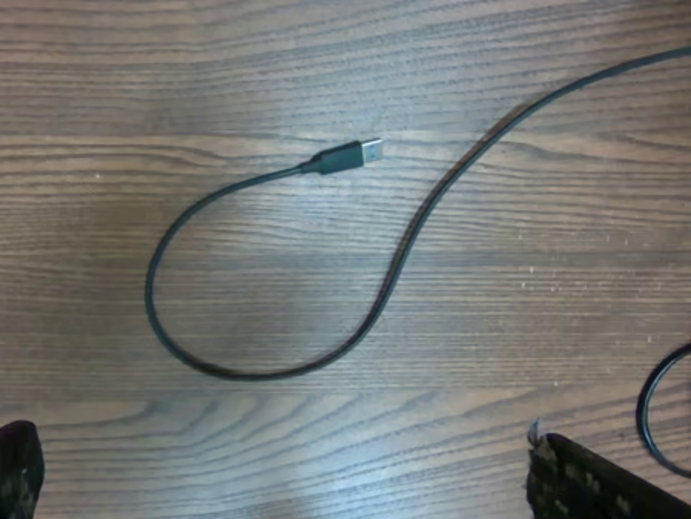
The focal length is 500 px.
the plug at pixel [355, 154] depth along approach from fingertips (metres): 0.224
wrist-cam gripper alignment to the plug at pixel [355, 154] (metres): 0.037 to the right and 0.008 up
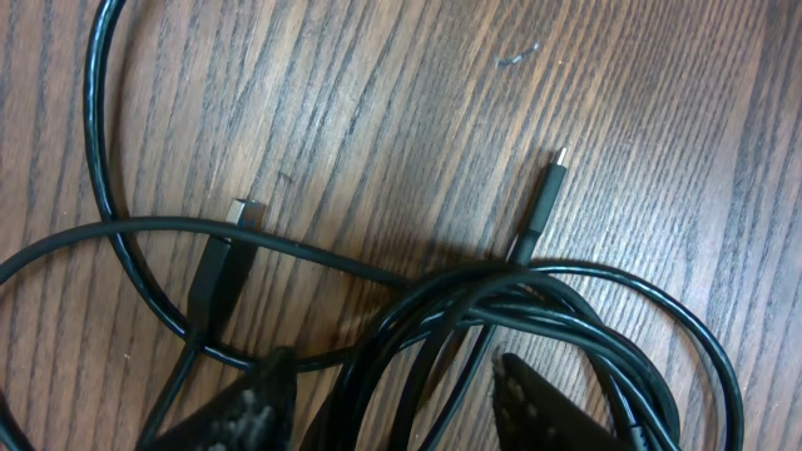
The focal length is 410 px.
the thin plug at pixel [549, 186] depth along approach from fingertips (metres): 0.058
wrist-cam gripper alignment to the thin plug at pixel [549, 186] (metres): 0.050 to the right and 0.024 up
